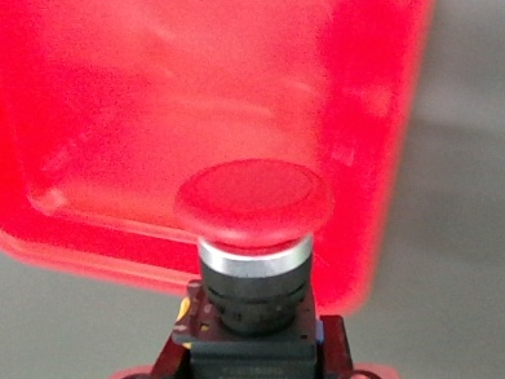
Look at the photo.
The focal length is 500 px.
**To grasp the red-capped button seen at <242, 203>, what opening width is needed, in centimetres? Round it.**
4

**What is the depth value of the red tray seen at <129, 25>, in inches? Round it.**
11

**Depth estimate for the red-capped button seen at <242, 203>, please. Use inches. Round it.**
5

